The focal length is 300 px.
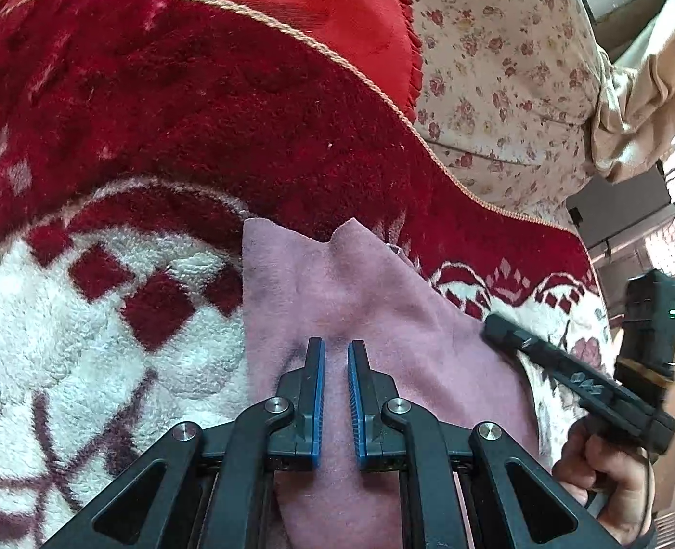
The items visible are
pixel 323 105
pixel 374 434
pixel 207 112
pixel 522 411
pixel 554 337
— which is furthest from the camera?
pixel 554 337

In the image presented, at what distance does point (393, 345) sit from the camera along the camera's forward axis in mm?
137

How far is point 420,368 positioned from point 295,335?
6.4 centimetres

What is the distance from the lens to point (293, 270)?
128 millimetres

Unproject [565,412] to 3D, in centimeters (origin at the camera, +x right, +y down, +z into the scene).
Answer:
(35.3, 21.0, 31.9)

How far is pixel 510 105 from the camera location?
36.9 centimetres

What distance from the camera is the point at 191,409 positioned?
97 millimetres

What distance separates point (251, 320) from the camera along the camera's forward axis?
0.379 ft

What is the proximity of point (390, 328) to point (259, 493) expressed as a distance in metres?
0.103

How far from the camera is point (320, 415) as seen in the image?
8.4cm

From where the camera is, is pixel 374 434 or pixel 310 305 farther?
pixel 310 305

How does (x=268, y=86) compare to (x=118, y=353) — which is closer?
(x=118, y=353)

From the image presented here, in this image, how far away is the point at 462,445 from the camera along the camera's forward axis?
66mm

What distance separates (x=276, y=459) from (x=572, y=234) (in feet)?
2.033

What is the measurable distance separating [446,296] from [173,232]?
0.236 meters

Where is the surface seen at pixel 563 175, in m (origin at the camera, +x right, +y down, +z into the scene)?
(0.531, -0.234, 0.517)

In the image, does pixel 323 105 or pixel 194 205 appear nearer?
pixel 194 205

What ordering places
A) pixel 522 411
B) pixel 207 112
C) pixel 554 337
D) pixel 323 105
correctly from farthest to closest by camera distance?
pixel 554 337, pixel 522 411, pixel 323 105, pixel 207 112

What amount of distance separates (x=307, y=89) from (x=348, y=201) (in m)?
0.064

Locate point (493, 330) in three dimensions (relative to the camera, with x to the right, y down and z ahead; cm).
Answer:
(11.9, 4.2, 20.0)

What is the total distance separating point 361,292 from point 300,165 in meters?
0.067

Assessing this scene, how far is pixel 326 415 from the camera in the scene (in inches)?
4.00

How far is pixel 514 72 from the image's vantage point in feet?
1.100
